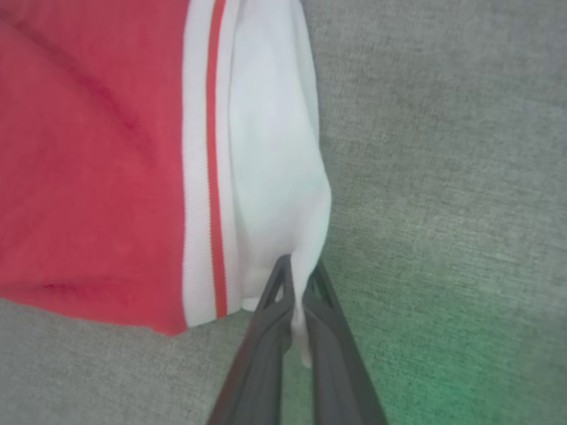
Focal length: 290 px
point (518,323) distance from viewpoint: 3.3 inches.
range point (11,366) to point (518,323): 7.8 inches.
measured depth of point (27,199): 4.7 inches.
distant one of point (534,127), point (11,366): Point (11,366).
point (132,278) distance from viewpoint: 4.2 inches.
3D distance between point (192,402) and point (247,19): 5.4 inches.
